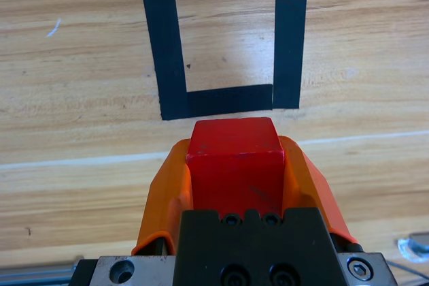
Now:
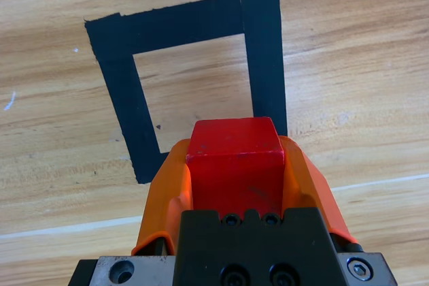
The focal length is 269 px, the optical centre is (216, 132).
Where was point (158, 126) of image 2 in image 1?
[188, 66]
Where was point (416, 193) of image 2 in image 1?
[402, 149]
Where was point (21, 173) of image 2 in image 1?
[53, 102]
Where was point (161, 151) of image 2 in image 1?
[187, 90]
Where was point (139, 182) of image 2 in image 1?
[163, 118]
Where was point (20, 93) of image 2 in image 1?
[64, 21]
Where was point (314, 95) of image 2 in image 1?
[328, 49]
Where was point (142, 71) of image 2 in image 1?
[181, 11]
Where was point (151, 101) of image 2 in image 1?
[186, 40]
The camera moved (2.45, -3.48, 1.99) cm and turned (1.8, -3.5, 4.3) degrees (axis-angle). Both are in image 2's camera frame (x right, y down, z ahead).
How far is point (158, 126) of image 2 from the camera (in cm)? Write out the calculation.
Match in image 1: (188, 66)
Lens distortion: small
Corrected for the turn = (188, 66) rotated by (-1.8, 3.5, -4.3) degrees = (200, 77)
Parallax in y = 77 − 126 = -49 px
Pixels from centre = 77 − 132 = -55 px
Depth = (focal length × move down − pixels from centre × move ahead) / parallax = (269 × (-3.48) − (-55) × 1.99) / (-49) = (-936.12 − (-109.45)) / (-49) = -826.67 / (-49) = 16.9 cm
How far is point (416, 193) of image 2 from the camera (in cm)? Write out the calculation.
Match in image 1: (402, 149)
Lens distortion: small
Corrected for the turn = (402, 149) rotated by (-1.8, 3.5, -4.3) degrees = (429, 143)
Parallax in y = 143 − 193 = -50 px
Pixels from centre = 143 − 132 = 11 px
Depth = (focal length × move down − pixels from centre × move ahead) / parallax = (269 × (-3.48) − 11 × 1.99) / (-50) = (-936.12 − 21.89) / (-50) = -958.01 / (-50) = 19.2 cm
